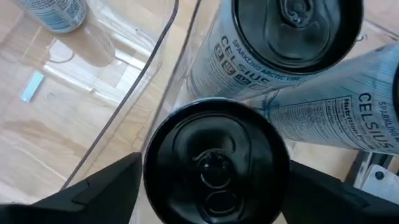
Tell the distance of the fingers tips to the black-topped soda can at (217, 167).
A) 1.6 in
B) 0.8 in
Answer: B
